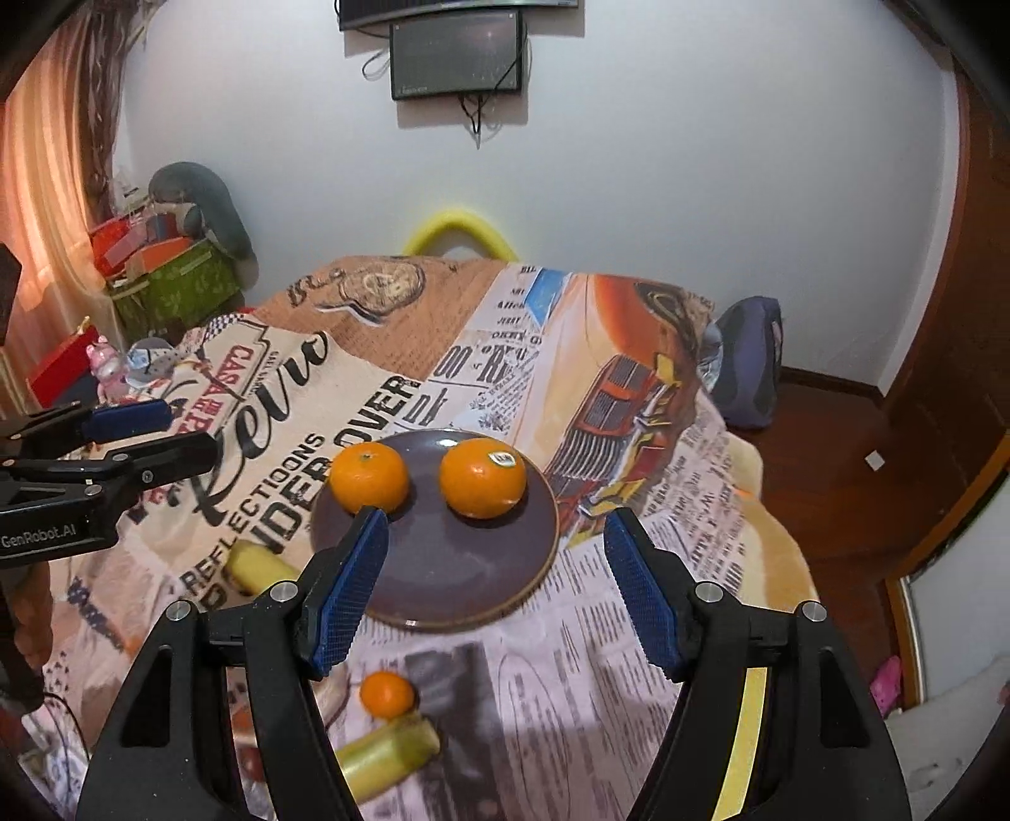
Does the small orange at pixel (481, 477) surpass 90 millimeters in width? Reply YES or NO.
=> NO
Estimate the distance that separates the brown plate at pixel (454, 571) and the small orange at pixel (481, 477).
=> The distance is about 74 millimeters.
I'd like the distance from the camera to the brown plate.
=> 271 millimeters or so.
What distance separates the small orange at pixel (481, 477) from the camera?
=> The camera is 285 millimeters from the small orange at pixel (481, 477).
